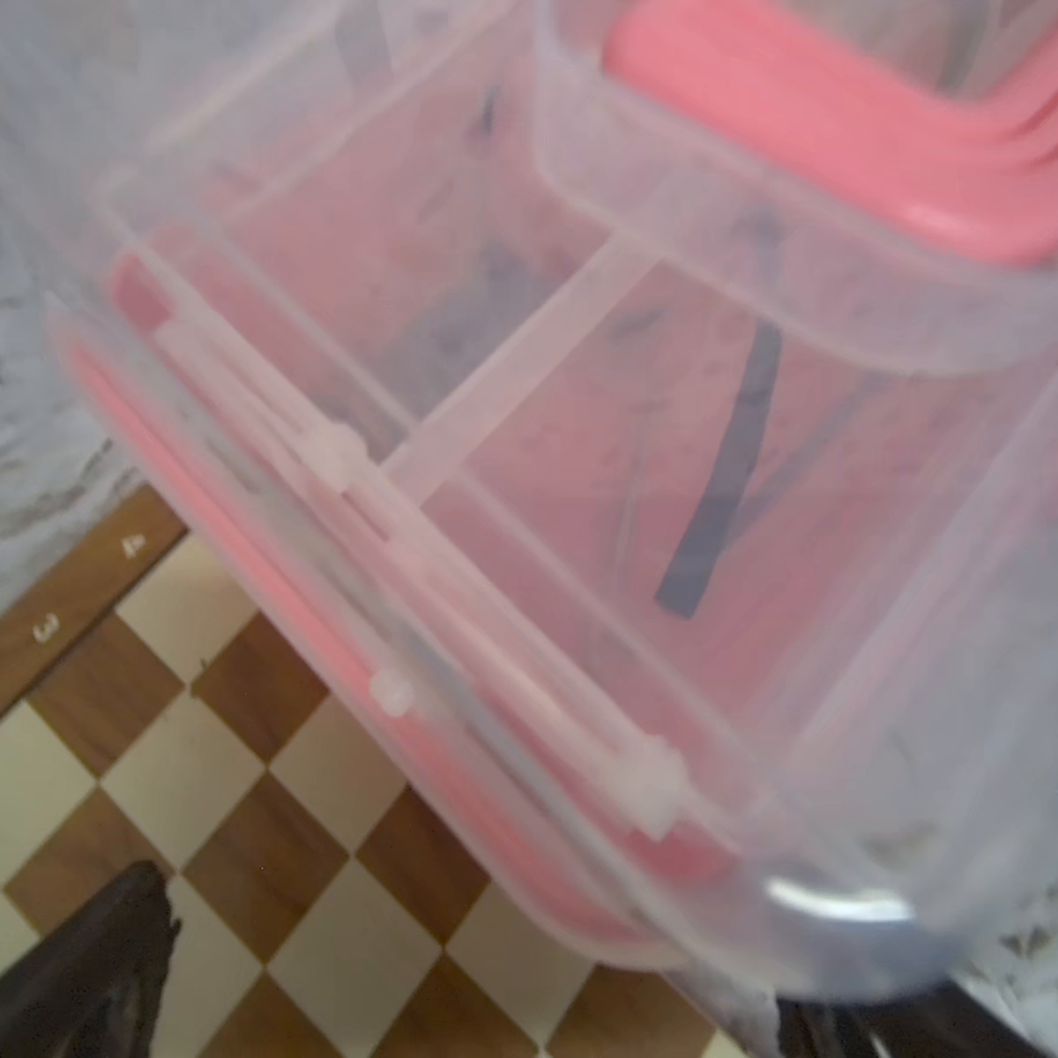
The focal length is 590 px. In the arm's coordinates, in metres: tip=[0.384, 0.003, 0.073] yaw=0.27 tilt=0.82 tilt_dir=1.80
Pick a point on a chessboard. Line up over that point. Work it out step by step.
Chessboard: at (132, 729)
Where the gripper would land: (459, 857)
Error right in the image ≈ -0.074 m
Error up in the image ≈ 0.025 m
Image right, in the arm's axes = (cos(yaw), sin(yaw)) = (cos(0.27), sin(0.27)) = (0.964, 0.267)
Image up, in the arm's axes = (-sin(yaw), cos(yaw)) = (-0.267, 0.964)
Move = error right * image right + error up * image up = -0.074 * (0.964, 0.267) + 0.025 * (-0.267, 0.964) = (-0.078, 0.004) m
Target = tip + move = (0.384, 0.003) + (-0.078, 0.004) = (0.306, 0.007) m
Distance to move = sqrt((-0.078)^2 + 0.004^2) = 0.078 m
Lined up before moving (within 0.02 m)? 0.078 >= 0.02, so no
